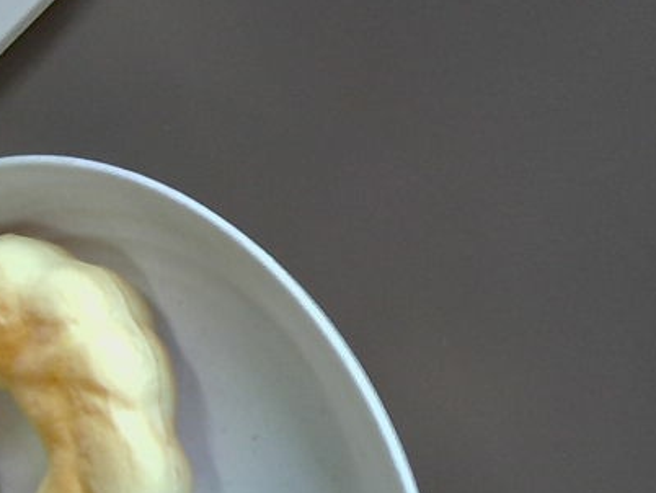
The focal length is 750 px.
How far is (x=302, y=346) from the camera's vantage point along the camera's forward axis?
0.177 metres

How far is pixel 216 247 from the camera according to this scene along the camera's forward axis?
0.176 m

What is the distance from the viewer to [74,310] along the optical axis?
0.583ft

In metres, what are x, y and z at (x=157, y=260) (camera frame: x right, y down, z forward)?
(-0.041, 0.003, 0.184)

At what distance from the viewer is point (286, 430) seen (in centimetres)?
18.3

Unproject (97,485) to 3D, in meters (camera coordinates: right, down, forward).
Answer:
(-0.051, 0.053, 0.174)

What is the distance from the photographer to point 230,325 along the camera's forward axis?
0.183m

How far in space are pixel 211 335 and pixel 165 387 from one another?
1.6 cm

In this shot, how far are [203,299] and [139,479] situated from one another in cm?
4.2

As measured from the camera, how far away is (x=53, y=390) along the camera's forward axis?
0.593ft

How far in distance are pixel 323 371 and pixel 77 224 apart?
2.74 inches

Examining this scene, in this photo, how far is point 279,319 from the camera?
6.97 inches

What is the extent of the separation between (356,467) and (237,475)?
0.099 ft

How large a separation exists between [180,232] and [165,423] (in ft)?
0.149

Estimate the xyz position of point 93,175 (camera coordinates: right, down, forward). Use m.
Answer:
(-0.053, -0.016, 0.174)

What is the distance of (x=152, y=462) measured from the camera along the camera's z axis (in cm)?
17.6

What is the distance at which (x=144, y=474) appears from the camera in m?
0.174

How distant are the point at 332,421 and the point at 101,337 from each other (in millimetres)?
57
